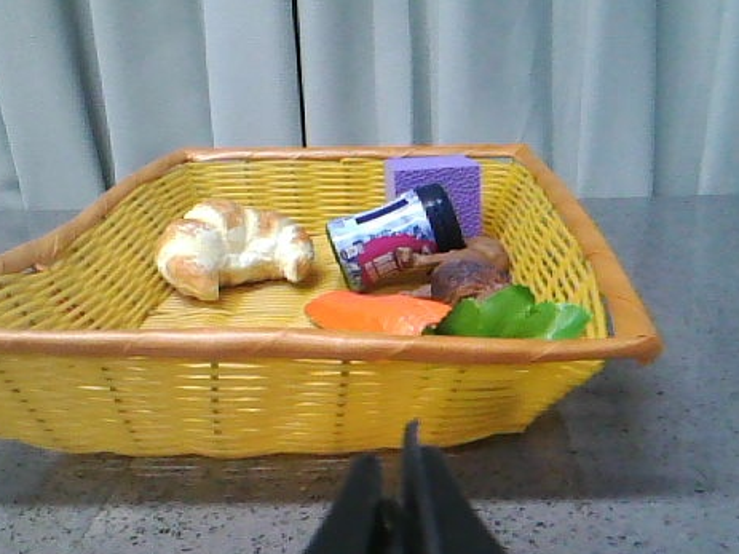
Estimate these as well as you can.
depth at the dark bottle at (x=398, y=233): 18.7 in
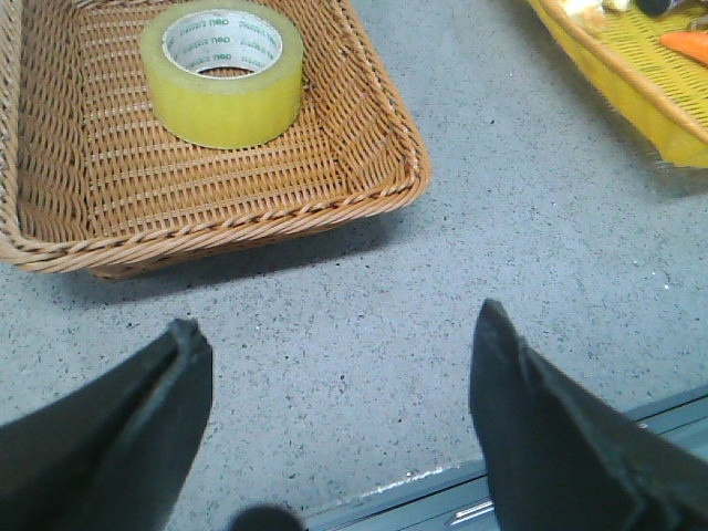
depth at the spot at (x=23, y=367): 11.7 in
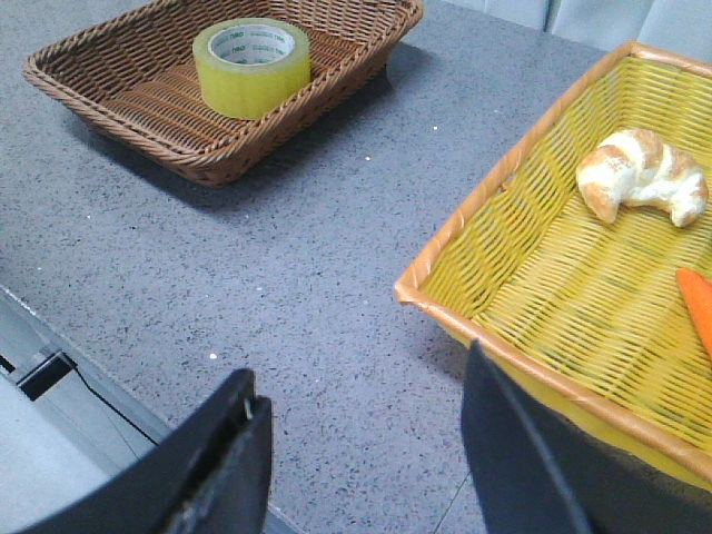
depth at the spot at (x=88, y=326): 15.0 in
